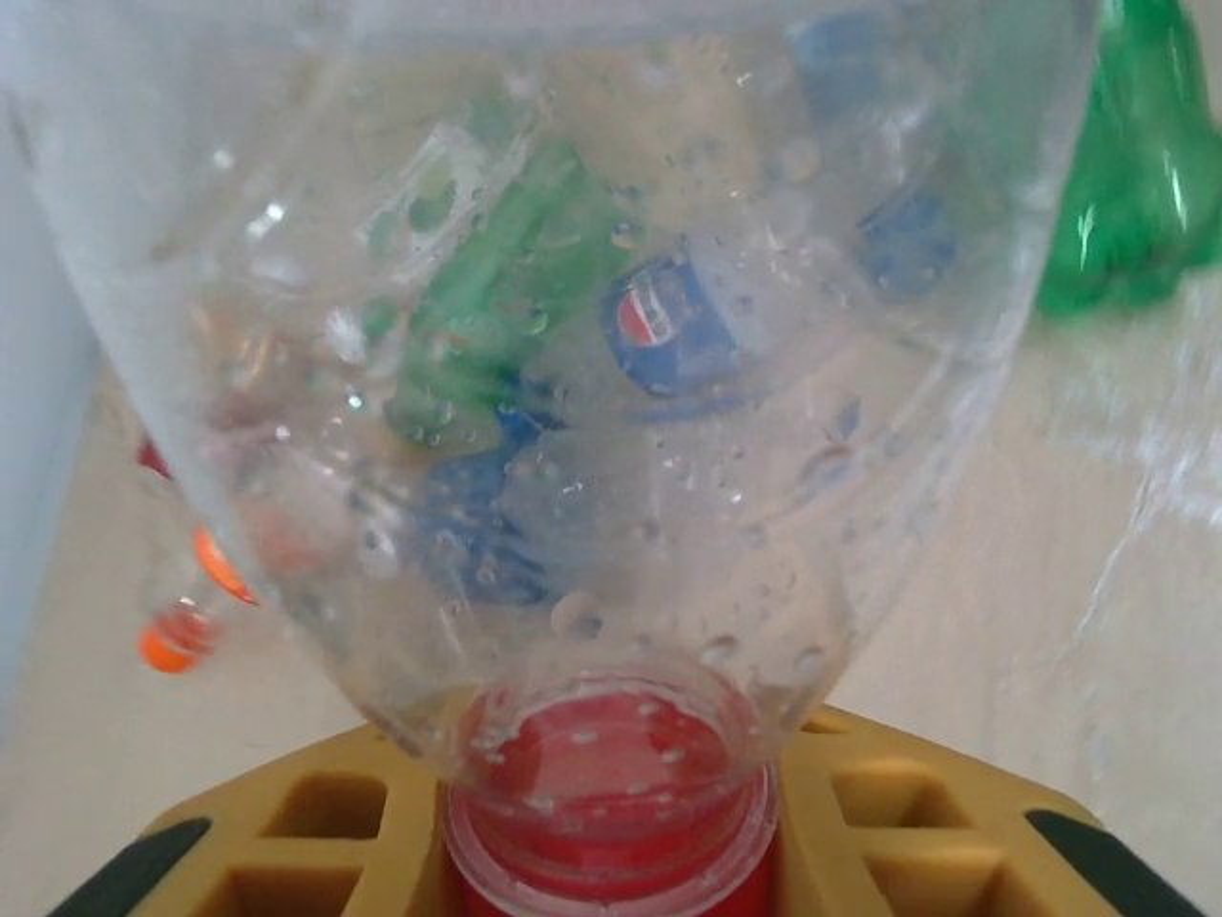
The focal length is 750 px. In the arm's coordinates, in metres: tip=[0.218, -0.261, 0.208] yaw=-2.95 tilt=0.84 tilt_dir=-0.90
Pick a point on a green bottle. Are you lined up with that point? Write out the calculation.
Green bottle: pixel (1138, 220)
Where the gripper would land if lowered vertically: (862, 685)
Error right in the picture ≈ 0.094 m
Error up in the picture ≈ 0.125 m
Picture right, in the arm's axes = (cos(yaw), sin(yaw)) = (cos(-2.95), sin(-2.95)) = (-0.982, -0.190)
Picture up, in the arm's axes = (-sin(yaw), cos(yaw)) = (0.190, -0.982)
Move = error right · picture right + error up · picture up = 0.094 · (-0.982, -0.190) + 0.125 · (0.190, -0.982) = (-0.069, -0.141) m
Goal = tip + move = (0.218, -0.261) + (-0.069, -0.141) = (0.149, -0.402) m
Length of the move = √((-0.069)² + (-0.141)²) = 0.157 m
Lined up (within 0.02 m)? 0.157 ≥ 0.02, so no
